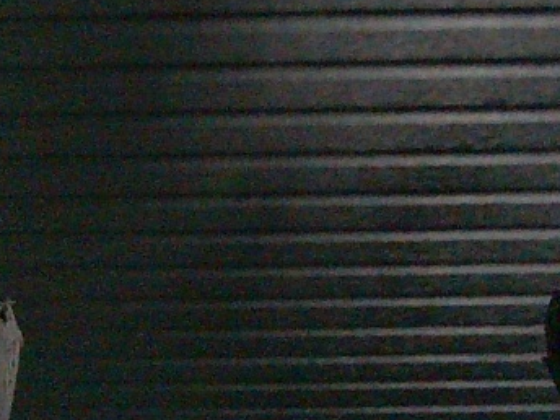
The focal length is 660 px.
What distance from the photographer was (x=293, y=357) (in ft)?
1.20

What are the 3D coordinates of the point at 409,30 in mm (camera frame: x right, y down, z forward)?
(53, -74, 271)

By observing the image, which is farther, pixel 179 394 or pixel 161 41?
pixel 179 394

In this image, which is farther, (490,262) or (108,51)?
(490,262)

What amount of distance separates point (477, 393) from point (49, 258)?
0.25m

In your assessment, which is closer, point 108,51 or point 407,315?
point 108,51

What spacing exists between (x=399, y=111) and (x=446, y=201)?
5.4 cm

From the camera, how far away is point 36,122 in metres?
0.28

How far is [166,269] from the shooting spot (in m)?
0.33

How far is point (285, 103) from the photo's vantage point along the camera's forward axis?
0.930ft

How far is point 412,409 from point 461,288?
0.296 feet

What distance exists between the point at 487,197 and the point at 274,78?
0.12 meters

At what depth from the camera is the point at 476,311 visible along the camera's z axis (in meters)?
0.36

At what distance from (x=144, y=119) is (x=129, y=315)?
0.11 m

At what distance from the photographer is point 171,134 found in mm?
286

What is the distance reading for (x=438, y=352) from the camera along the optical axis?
0.37m

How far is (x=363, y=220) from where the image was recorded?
1.061 feet

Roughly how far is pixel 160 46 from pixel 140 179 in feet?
0.22

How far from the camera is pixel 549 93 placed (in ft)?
0.96

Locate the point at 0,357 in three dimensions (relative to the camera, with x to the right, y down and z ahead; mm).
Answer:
(-37, 20, 85)

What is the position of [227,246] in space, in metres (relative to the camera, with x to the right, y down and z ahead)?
(-0.026, 0.018, 0.323)
